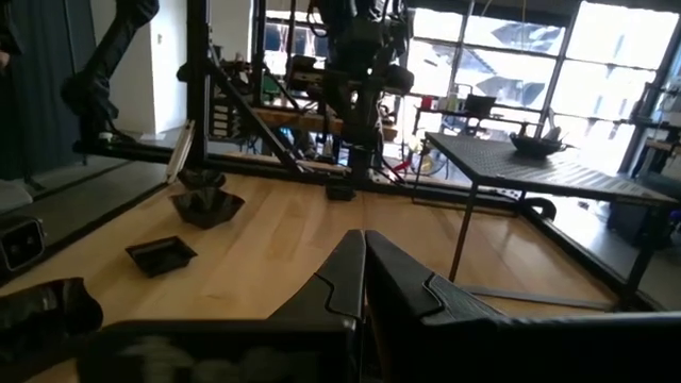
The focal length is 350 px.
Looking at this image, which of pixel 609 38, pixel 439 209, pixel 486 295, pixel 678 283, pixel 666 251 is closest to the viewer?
pixel 486 295

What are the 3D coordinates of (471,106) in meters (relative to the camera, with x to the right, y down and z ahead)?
(1.127, -0.694, 2.916)

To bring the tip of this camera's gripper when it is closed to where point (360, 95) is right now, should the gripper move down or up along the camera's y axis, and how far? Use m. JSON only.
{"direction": "up", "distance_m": 0.155}

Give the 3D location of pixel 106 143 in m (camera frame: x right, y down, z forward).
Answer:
(-0.524, -0.104, 0.775)

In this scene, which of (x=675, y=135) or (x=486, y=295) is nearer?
(x=486, y=295)

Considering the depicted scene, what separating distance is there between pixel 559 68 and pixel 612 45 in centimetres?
58.1

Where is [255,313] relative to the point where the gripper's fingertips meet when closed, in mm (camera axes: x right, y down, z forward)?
(-95, 108, 242)

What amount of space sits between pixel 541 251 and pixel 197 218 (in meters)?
0.555

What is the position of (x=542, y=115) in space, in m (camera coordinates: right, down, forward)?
(2.116, -0.764, 3.567)

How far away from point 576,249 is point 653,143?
369.1 cm

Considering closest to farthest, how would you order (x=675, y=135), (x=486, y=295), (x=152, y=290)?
(x=152, y=290), (x=486, y=295), (x=675, y=135)

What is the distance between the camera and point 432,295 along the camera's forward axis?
0.213 feet

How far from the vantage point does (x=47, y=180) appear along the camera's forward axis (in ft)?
7.867

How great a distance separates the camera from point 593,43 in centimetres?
349.9

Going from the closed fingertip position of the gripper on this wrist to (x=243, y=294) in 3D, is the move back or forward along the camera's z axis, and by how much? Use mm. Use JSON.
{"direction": "forward", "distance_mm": 270}

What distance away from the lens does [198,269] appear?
0.411m

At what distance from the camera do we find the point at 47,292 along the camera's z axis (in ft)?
0.986

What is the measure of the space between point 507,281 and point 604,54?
422.3 centimetres

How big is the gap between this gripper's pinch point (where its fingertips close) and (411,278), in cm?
3.7

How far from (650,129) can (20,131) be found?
208.65 inches

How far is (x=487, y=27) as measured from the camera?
3.476 meters

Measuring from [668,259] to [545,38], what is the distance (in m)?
2.291

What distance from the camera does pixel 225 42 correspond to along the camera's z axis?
3.372 meters

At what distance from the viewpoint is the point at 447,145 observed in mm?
557

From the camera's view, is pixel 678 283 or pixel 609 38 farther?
pixel 609 38

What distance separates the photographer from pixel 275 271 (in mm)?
427

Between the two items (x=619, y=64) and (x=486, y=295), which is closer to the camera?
(x=486, y=295)
